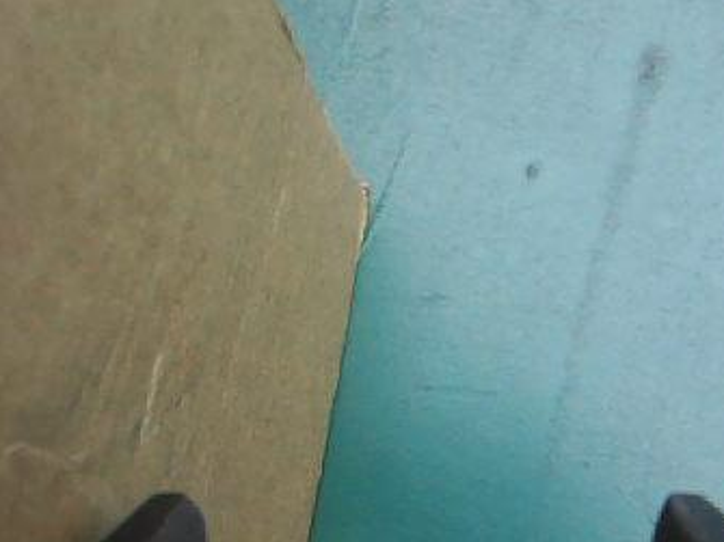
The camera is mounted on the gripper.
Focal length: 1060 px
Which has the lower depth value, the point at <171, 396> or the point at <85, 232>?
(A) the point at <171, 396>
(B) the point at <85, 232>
B
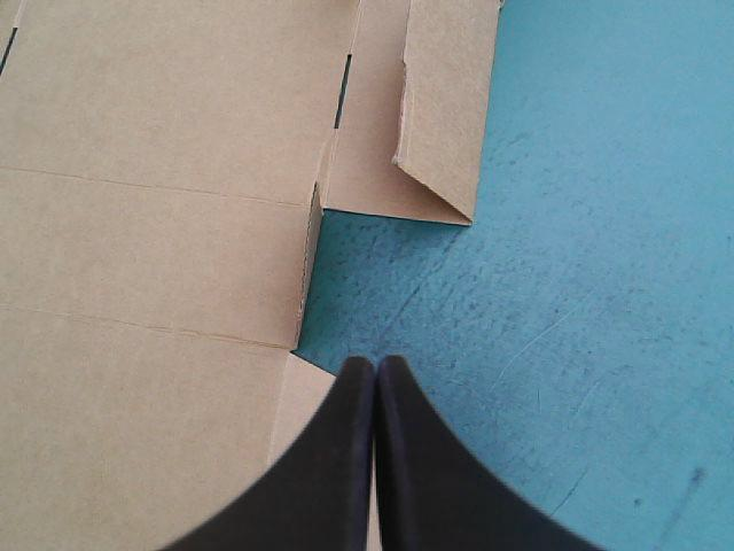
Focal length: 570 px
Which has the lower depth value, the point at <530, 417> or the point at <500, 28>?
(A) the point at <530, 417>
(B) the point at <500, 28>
A
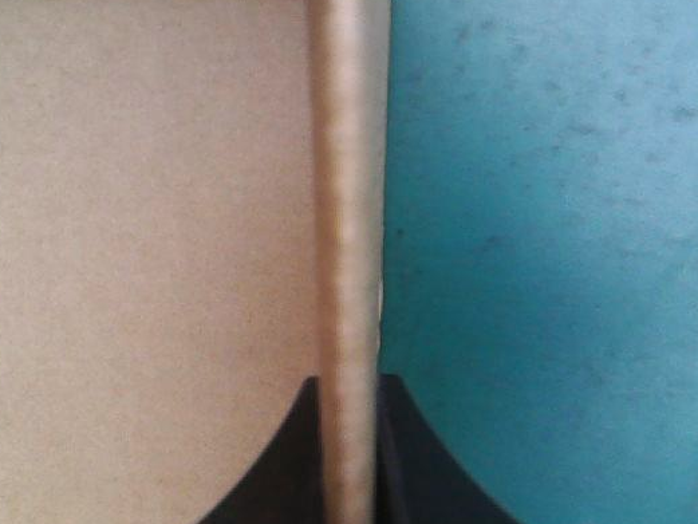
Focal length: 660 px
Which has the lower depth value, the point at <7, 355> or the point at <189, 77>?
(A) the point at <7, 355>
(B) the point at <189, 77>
B
